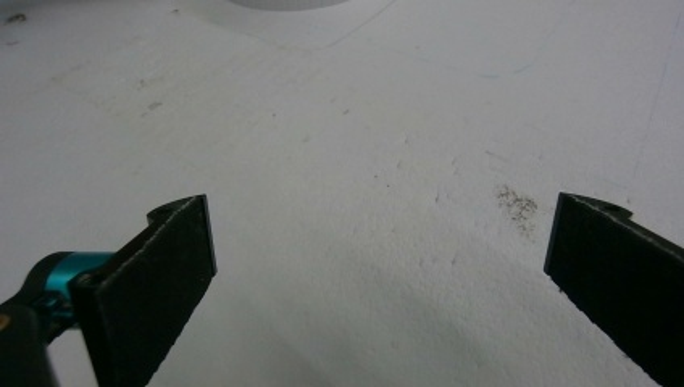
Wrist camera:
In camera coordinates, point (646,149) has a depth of 18 cm.
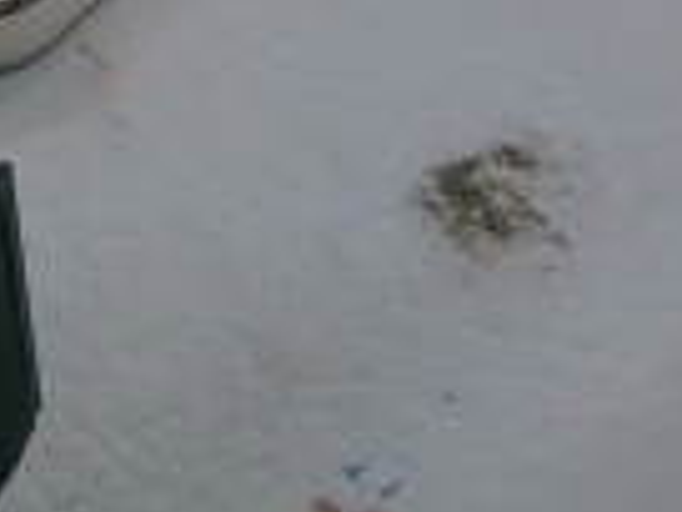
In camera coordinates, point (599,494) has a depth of 14 cm.
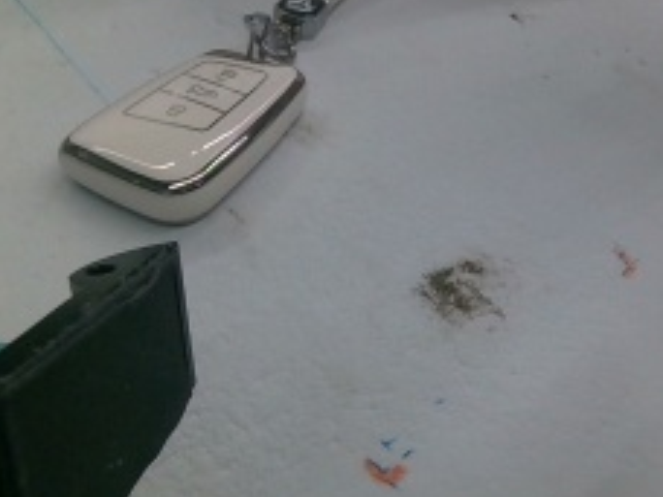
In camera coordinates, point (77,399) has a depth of 7 cm.
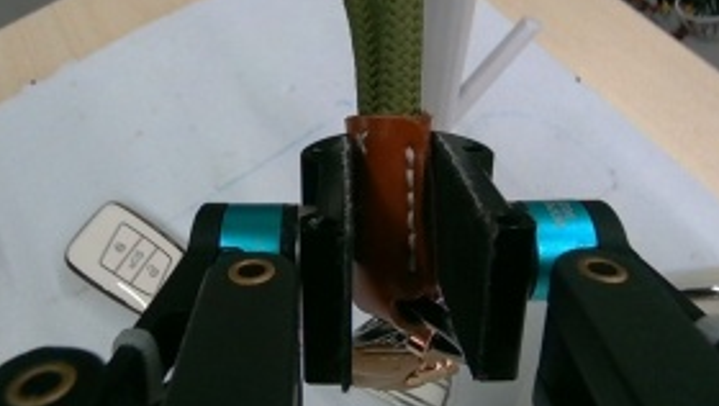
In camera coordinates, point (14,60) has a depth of 36 cm.
